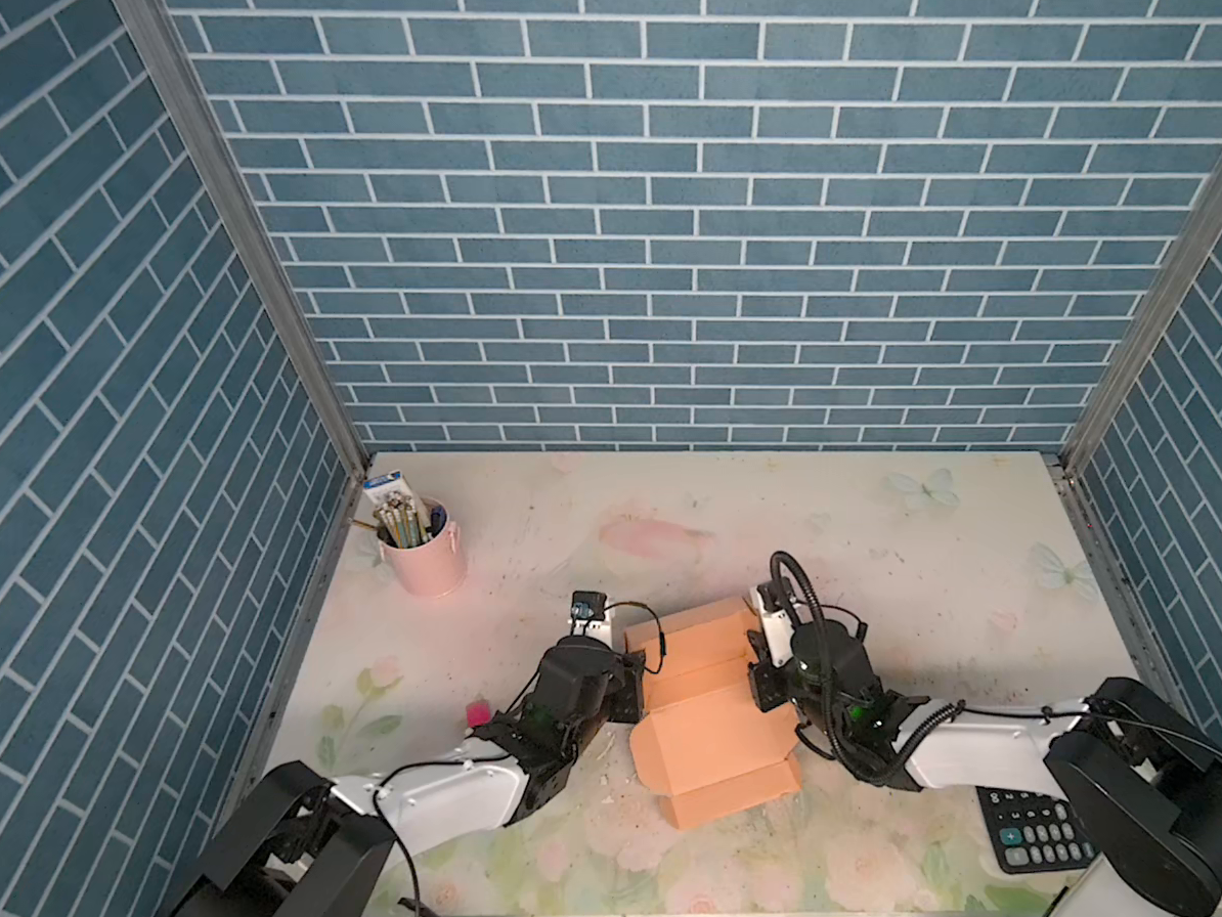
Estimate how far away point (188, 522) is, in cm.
85.5
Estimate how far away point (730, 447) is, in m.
1.255
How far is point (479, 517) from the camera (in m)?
1.155
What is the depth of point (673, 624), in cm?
87.5
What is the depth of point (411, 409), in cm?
119.8
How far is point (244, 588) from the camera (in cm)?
96.7
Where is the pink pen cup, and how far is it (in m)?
(442, 560), 1.012 m
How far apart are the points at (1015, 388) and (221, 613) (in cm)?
115.0
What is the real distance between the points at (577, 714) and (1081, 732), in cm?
41.9
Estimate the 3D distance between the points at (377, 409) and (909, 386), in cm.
83.7
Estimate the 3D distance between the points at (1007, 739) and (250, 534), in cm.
91.8
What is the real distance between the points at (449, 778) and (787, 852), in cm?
44.4
